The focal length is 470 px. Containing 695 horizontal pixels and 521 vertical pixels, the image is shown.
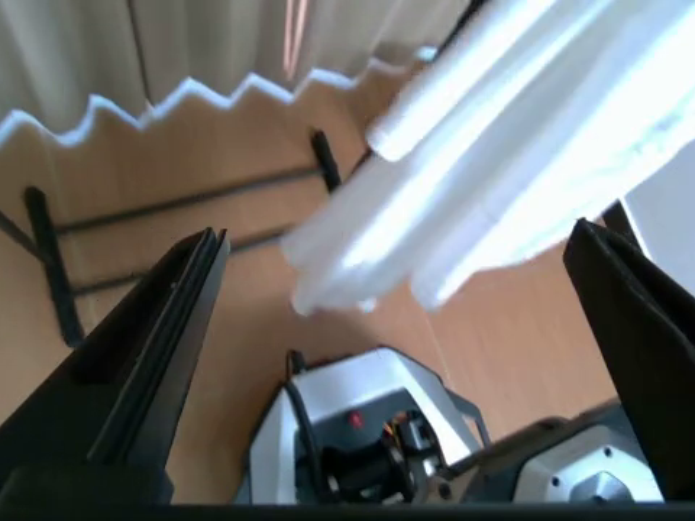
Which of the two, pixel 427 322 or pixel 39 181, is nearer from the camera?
pixel 39 181

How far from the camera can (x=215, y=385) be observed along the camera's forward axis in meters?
1.191

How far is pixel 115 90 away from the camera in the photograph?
116.0cm

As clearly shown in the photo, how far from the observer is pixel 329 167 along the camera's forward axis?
4.612 ft

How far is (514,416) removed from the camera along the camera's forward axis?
1.404 meters

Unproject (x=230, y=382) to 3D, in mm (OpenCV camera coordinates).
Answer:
(-294, 309, 1203)

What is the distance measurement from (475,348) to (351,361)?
21.28 inches

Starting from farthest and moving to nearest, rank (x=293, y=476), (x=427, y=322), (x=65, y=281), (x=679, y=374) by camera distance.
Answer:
(x=427, y=322) > (x=65, y=281) > (x=293, y=476) > (x=679, y=374)

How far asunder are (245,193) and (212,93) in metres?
0.302

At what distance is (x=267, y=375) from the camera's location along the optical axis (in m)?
1.232

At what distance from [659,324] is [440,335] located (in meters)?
1.273

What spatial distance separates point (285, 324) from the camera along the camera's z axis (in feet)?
4.208

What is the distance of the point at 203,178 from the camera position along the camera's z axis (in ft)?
4.334

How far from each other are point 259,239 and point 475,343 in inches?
28.18

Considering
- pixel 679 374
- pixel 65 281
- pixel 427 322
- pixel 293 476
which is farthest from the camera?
pixel 427 322

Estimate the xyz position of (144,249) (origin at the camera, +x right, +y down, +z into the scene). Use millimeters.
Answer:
(-521, -28, 1227)

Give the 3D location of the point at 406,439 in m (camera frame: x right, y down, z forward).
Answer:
(0.136, 0.415, 1.093)

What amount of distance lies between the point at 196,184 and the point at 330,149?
1.353ft

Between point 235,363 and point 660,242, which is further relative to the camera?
point 660,242

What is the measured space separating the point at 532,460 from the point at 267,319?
0.948 meters

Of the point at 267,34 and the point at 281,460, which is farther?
the point at 267,34

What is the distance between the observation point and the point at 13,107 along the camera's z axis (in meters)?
1.132

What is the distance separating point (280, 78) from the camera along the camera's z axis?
1.397 metres
